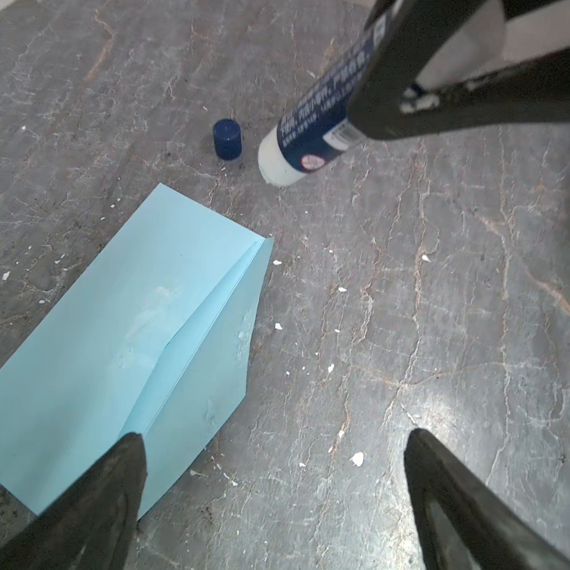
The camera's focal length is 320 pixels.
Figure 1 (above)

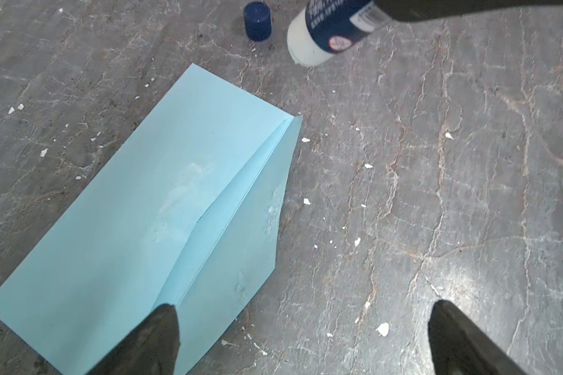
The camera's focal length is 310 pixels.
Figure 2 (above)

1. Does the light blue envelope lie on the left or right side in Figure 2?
left
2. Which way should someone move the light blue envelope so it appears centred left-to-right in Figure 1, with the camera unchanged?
right
